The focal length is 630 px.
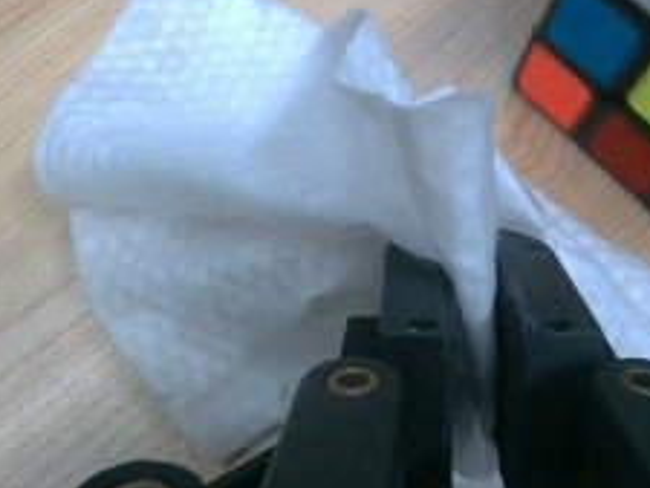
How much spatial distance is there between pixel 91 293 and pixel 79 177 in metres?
0.020

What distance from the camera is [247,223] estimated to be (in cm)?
10.2

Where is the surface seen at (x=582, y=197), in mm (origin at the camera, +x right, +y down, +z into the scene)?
(51, -9, 120)

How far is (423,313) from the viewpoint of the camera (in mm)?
69

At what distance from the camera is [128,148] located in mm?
105

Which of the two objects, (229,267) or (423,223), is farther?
(229,267)

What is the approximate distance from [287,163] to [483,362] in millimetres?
43

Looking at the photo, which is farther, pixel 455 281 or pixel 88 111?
pixel 88 111

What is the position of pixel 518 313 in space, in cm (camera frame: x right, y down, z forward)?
(2.2, 0.8, 7.0)

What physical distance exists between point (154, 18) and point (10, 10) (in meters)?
0.039

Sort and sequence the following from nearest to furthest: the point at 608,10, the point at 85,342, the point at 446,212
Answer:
the point at 446,212 < the point at 608,10 < the point at 85,342

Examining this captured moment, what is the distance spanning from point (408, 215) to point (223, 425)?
0.151 ft

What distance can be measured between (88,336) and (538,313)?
0.269 ft

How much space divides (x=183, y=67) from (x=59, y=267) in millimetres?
43

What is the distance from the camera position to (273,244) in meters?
0.100

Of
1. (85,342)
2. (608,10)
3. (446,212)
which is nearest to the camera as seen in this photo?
(446,212)

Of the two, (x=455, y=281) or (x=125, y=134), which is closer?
(x=455, y=281)

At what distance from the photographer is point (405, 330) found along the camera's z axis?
6.5 cm

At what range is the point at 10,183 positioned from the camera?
126 millimetres

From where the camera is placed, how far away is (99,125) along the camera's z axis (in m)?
0.108

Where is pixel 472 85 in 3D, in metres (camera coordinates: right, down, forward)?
(0.031, -0.033, 0.128)

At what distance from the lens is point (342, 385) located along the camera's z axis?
61 millimetres

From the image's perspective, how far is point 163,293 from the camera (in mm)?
103
